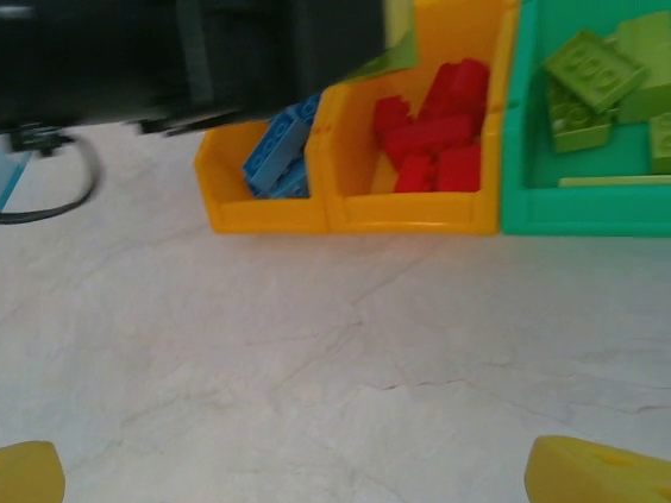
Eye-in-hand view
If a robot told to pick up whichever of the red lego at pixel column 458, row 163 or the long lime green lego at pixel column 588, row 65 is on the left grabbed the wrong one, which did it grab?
the long lime green lego
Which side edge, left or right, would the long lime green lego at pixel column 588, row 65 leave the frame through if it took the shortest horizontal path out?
right
